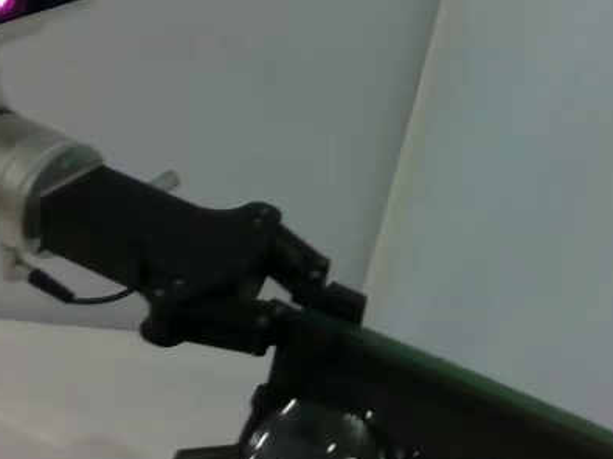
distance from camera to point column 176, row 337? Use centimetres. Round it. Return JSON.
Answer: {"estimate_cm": 40}
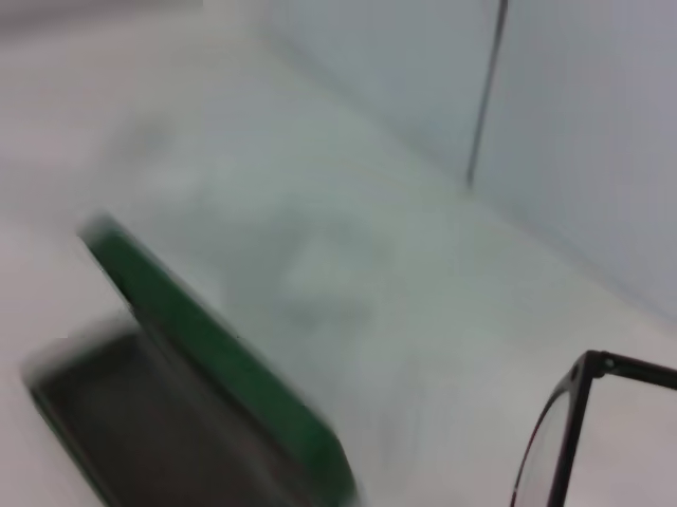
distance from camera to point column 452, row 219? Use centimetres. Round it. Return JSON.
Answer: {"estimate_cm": 44}
